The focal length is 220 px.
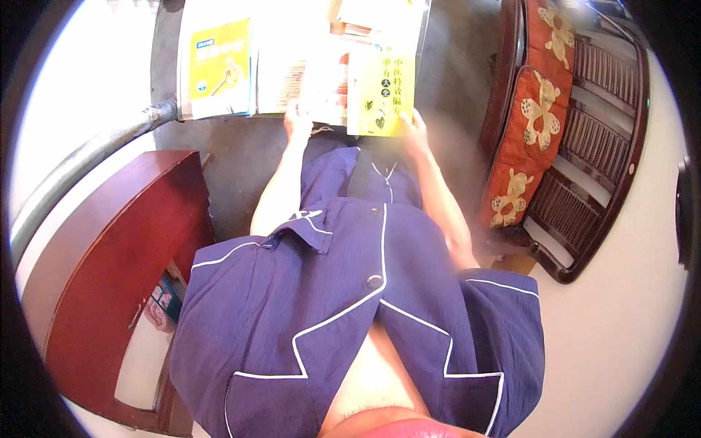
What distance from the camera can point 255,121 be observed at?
1223 millimetres

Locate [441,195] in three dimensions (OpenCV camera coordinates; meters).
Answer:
(0.183, -0.040, 0.429)

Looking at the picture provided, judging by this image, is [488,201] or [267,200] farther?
[488,201]

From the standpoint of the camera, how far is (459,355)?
15.6 centimetres

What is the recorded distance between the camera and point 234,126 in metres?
1.18

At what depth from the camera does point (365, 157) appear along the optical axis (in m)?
0.52

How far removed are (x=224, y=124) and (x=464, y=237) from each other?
140.6 cm

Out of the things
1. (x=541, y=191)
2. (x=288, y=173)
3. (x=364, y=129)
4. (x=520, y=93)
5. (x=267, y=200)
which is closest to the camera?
(x=267, y=200)

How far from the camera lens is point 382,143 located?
688 millimetres

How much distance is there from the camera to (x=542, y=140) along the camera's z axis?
0.82 meters

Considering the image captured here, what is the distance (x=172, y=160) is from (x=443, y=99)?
5.449 ft

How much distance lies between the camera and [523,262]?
1171 mm

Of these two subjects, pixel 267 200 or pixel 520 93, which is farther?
pixel 520 93

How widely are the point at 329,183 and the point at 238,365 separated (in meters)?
0.38

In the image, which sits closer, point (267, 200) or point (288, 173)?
point (267, 200)

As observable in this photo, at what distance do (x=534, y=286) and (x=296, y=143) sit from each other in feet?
1.78

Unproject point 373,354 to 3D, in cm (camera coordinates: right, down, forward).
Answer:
(2.0, 13.2, 18.0)

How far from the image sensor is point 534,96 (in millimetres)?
682

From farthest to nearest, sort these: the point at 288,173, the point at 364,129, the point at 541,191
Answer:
the point at 541,191 → the point at 364,129 → the point at 288,173

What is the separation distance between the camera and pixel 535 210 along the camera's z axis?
1050 millimetres

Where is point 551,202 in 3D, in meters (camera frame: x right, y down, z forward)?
(1.220, -0.073, 0.956)

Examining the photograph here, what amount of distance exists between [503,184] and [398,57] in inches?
36.72

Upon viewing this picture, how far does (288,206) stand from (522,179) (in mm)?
1252
